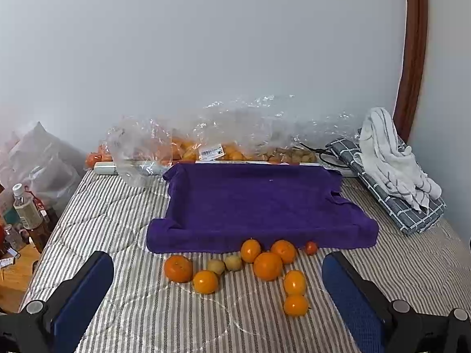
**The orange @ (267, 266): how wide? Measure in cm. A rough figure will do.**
4

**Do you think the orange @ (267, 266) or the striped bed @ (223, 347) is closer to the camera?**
striped bed

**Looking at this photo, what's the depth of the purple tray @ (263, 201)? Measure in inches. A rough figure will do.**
19

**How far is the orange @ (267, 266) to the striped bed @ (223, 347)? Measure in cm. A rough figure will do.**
13

